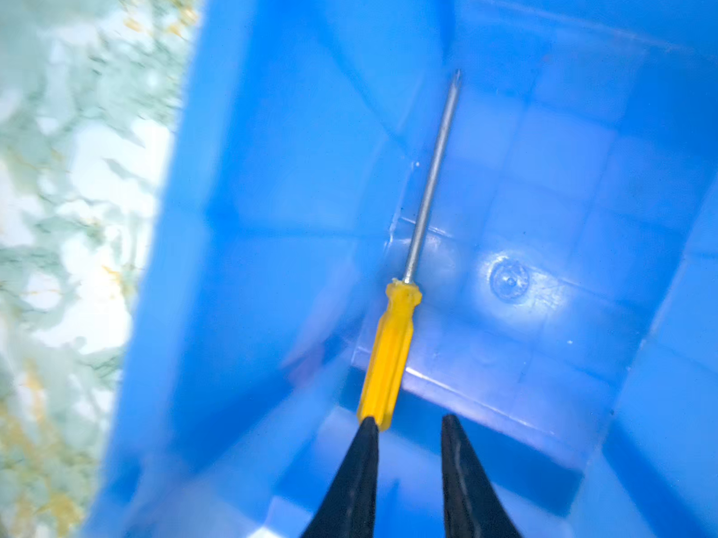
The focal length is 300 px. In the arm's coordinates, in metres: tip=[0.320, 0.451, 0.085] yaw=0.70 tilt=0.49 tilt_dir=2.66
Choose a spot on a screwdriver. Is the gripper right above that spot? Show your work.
Screwdriver: pixel (390, 353)
Going straight down, the gripper lands at: (421, 359)
Error right in the picture ≈ -0.013 m
Error up in the picture ≈ 0.008 m
Picture right, in the arm's axes = (cos(yaw), sin(yaw)) = (cos(0.70), sin(0.70)) = (0.765, 0.644)
Picture up, in the arm's axes = (-sin(yaw), cos(yaw)) = (-0.644, 0.765)
Move = error right · picture right + error up · picture up = -0.013 · (0.765, 0.644) + 0.008 · (-0.644, 0.765) = (-0.015, -0.002) m
Target = tip + move = (0.320, 0.451) + (-0.015, -0.002) = (0.305, 0.449) m
Length of the move = √((-0.015)² + (-0.002)²) = 0.015 m
Lined up (within 0.02 m)? 0.015 < 0.02, so yes
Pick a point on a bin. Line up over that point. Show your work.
Bin: pixel (241, 184)
Going straight down, the gripper lands at: (421, 359)
Error right in the picture ≈ -0.022 m
Error up in the picture ≈ 0.064 m
Picture right, in the arm's axes = (cos(yaw), sin(yaw)) = (cos(0.70), sin(0.70)) = (0.765, 0.644)
Picture up, in the arm's axes = (-sin(yaw), cos(yaw)) = (-0.644, 0.765)
Move = error right · picture right + error up · picture up = -0.022 · (0.765, 0.644) + 0.064 · (-0.644, 0.765) = (-0.058, 0.035) m
Target = tip + move = (0.320, 0.451) + (-0.058, 0.035) = (0.262, 0.486) m
Length of the move = √((-0.058)² + 0.035²) = 0.068 m
Already lined up (within 0.02 m)? 0.068 ≥ 0.02, so no
